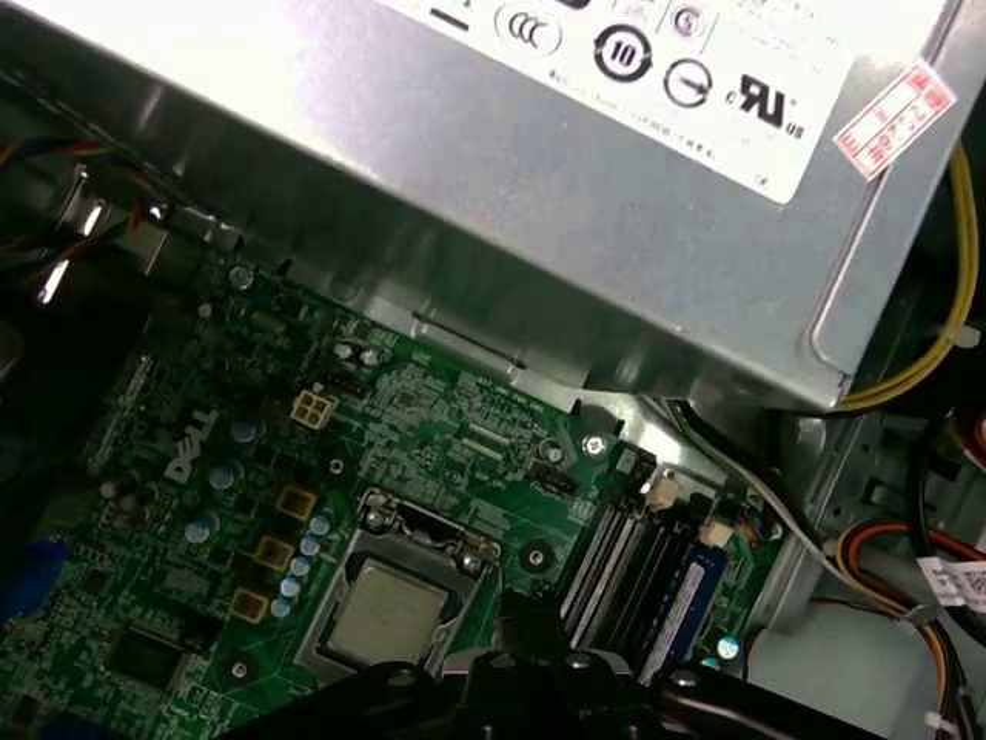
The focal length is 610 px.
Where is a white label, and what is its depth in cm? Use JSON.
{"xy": [731, 84], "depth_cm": 7.1}
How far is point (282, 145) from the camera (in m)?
0.069
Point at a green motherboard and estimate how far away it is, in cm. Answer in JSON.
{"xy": [241, 446], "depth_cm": 20.4}
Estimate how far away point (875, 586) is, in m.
0.199
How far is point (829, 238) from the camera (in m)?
0.072
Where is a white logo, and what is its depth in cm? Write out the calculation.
Position in the image: (190, 446)
Edges: (173, 480), (206, 413)
Apparent size = √((206 - 173)² + (480 - 413)²) = 75 px
True size ≈ 2.5 cm
Depth = focal length · true size / apparent size = 610 · 2.5 / 75 = 20.3 cm
